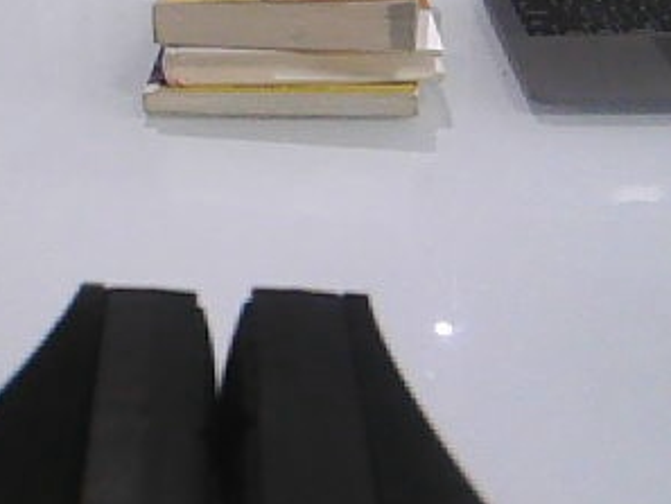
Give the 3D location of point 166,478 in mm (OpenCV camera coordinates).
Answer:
(-13, 17, 88)

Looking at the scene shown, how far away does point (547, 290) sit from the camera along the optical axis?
18.60 inches

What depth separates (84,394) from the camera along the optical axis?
0.096m

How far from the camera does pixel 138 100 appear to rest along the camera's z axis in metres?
0.631

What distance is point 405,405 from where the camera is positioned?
0.326 ft

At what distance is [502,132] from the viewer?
596 mm

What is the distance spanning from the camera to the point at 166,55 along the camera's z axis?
601mm

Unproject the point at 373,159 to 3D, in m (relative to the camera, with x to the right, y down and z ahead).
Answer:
(0.020, -0.047, 0.571)

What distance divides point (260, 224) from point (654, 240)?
17.3 cm

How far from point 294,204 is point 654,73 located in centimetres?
23.8

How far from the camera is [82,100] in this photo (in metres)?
0.631

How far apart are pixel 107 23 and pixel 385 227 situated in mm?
322

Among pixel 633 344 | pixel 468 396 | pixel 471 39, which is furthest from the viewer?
pixel 471 39

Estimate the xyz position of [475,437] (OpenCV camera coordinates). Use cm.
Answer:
(4.7, 6.2, 39.7)

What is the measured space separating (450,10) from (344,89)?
0.609 feet

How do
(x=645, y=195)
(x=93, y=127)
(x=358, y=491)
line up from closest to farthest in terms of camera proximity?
(x=358, y=491) → (x=645, y=195) → (x=93, y=127)

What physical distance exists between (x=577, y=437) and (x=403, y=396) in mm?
310

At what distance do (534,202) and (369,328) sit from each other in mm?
434

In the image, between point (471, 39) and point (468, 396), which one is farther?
point (471, 39)

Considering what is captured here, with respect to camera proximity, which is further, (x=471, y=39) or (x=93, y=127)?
(x=471, y=39)

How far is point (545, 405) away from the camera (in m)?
0.411

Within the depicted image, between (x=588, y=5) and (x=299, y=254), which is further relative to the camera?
(x=588, y=5)

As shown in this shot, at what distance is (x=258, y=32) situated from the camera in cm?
59.4
